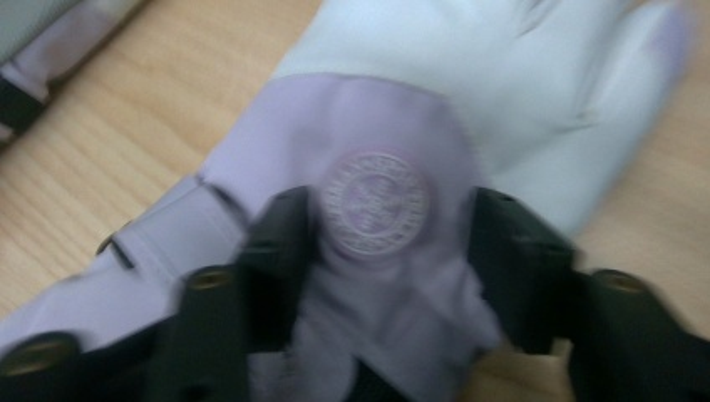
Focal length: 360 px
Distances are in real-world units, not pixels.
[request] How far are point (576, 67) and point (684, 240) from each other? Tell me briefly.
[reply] I get 6.7 cm.
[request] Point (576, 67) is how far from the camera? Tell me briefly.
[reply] Around 10.0 cm.
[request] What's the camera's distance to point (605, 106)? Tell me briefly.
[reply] Its depth is about 9.8 cm.
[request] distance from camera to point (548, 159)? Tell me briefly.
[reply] The depth is 10.0 cm.
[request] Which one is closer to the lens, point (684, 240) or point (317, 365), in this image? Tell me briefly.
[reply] Point (317, 365) is in front.
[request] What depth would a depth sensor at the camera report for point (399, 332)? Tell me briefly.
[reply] That's 9.1 cm.
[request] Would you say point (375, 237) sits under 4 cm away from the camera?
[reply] no
